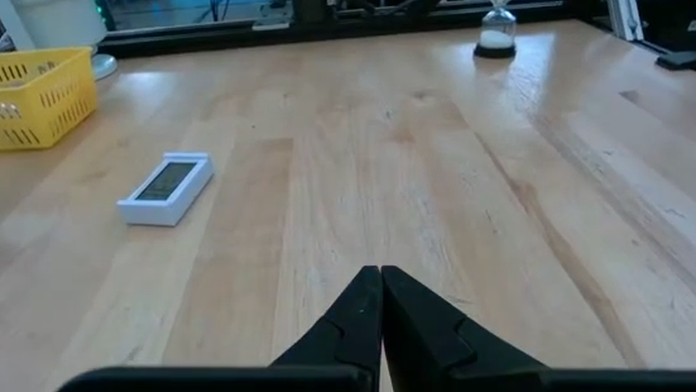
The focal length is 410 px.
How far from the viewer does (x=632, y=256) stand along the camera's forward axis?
0.673 feet

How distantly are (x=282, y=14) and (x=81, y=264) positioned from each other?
1.590 ft

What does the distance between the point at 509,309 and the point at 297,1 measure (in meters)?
0.51

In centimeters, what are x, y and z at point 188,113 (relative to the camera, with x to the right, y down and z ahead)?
(-15.1, -7.8, 38.8)

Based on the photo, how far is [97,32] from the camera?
491 mm

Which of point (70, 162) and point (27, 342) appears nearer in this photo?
point (27, 342)

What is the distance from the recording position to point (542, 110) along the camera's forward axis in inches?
13.66

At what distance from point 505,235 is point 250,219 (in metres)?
0.15

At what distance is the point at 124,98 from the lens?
1.413 feet

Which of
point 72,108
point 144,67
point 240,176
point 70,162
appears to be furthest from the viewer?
point 144,67

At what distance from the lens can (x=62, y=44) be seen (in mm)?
456

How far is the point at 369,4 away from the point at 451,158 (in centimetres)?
36.8

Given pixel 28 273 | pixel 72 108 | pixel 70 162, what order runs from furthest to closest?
pixel 72 108
pixel 70 162
pixel 28 273

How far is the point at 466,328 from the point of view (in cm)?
7.0

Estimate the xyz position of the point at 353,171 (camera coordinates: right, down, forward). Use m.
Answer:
(0.003, -0.017, 0.285)

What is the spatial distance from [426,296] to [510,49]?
44.6 cm

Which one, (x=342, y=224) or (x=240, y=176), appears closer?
(x=342, y=224)

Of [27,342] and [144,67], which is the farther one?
[144,67]

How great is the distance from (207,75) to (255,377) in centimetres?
49.3

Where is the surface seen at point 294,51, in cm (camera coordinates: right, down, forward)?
(-6.8, -18.6, 53.1)

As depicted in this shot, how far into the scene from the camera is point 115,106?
1.352 ft

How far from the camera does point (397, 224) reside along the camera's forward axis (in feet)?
0.77

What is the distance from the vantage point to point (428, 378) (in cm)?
6.5
